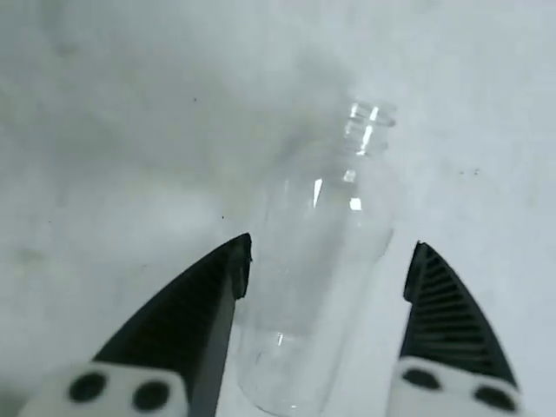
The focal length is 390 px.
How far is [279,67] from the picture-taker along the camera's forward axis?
12.8 centimetres

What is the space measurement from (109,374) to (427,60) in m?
0.12

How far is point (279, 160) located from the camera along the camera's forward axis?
139 millimetres

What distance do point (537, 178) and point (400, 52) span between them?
67 mm

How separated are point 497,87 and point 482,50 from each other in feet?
0.04

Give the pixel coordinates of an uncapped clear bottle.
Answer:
(316, 260)

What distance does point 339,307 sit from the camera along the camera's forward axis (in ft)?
0.54

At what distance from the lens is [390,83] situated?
0.13 metres

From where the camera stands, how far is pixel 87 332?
17.2 cm

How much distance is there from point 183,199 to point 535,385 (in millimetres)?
175

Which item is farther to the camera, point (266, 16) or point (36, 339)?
point (36, 339)

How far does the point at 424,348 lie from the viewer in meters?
0.09

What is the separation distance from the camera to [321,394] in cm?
18.4

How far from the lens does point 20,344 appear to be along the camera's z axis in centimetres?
17.6

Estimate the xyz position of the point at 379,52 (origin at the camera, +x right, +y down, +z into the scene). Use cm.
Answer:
(3.0, -5.0, 12.6)

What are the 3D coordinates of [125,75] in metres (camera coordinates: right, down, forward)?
(-0.053, -0.044, 0.130)
